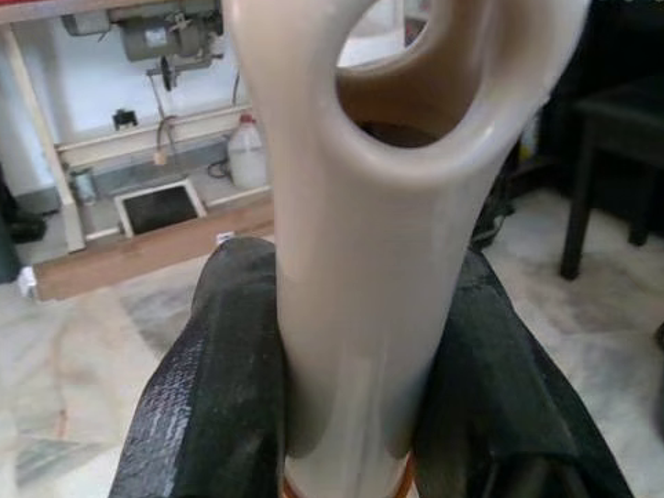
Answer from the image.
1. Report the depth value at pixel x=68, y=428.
106.3 cm
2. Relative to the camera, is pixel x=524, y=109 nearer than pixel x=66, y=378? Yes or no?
Yes
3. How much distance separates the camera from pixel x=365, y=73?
6.6 cm
